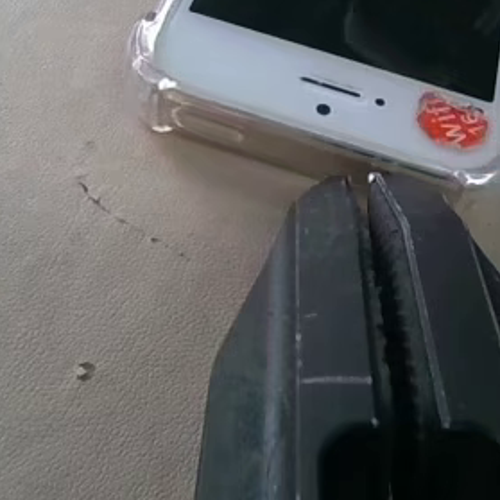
Moving the white smartphone horizontally to reach the small red sticker: right or left?
A: right B: left
A: right
To drag the small red sticker across to the white smartphone, does it go up or down in the image?
A: down B: up
B: up
